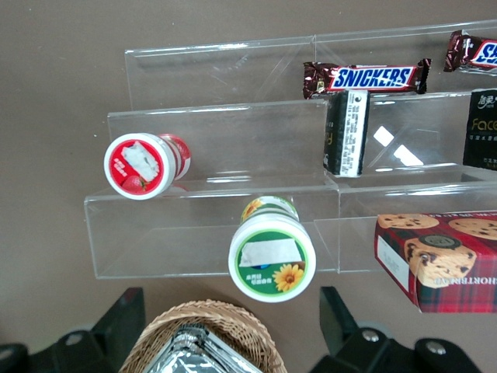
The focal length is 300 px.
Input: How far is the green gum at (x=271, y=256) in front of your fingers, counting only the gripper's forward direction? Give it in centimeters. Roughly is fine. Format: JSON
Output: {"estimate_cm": 3}
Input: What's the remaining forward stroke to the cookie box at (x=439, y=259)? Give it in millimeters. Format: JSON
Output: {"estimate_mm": 28}
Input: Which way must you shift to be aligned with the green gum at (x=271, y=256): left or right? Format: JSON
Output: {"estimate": "right"}
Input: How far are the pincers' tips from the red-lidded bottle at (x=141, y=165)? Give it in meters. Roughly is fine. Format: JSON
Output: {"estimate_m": 0.14}
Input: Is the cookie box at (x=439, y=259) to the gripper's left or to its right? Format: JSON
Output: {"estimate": "right"}
